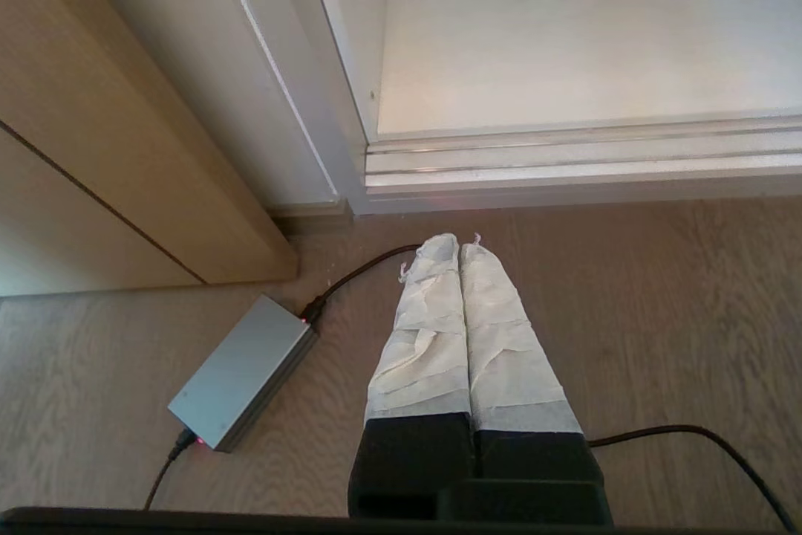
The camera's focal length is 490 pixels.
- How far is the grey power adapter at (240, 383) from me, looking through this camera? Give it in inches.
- Close to 27 in.
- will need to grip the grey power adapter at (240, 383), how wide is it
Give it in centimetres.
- That'd be about 11 cm.
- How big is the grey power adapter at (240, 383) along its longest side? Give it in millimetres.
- That's around 211 mm.
